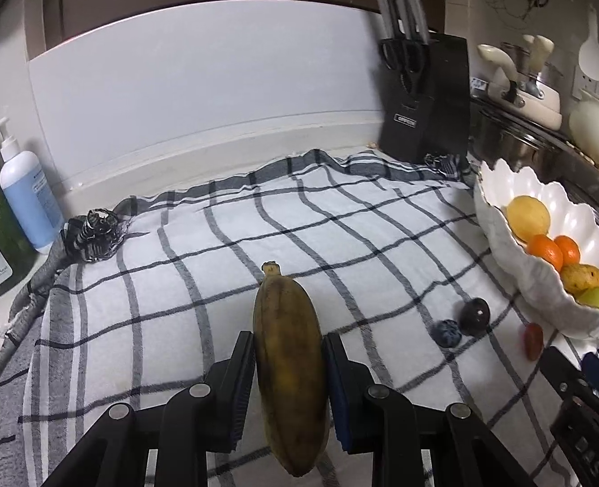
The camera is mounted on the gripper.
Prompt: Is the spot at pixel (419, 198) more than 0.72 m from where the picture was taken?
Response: no

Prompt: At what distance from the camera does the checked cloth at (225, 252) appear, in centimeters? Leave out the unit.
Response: 24.6

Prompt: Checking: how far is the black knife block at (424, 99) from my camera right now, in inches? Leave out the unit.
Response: 13.5

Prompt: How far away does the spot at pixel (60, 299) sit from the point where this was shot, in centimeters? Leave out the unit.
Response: 18.0

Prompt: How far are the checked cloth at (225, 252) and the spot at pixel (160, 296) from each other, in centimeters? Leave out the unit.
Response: 7.1

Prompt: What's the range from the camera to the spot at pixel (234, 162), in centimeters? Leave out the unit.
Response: 37.6

